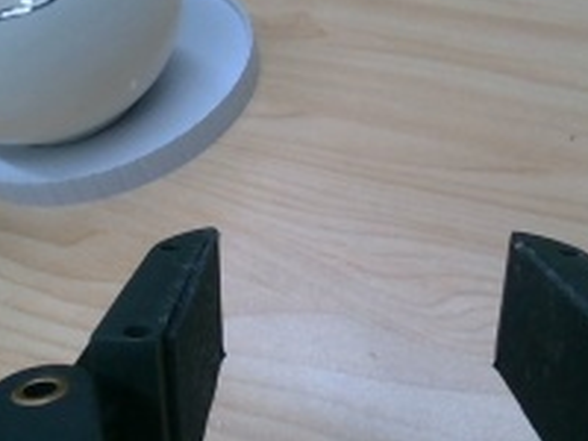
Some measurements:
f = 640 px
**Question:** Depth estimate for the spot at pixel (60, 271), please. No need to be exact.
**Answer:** 10 in

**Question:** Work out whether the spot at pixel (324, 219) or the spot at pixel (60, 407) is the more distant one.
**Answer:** the spot at pixel (324, 219)

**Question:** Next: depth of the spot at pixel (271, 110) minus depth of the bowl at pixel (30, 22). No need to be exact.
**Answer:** 3 in

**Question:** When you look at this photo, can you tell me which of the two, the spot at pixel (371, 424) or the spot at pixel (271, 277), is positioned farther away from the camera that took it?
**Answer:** the spot at pixel (271, 277)

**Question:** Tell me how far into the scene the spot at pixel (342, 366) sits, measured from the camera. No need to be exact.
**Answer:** 9 in

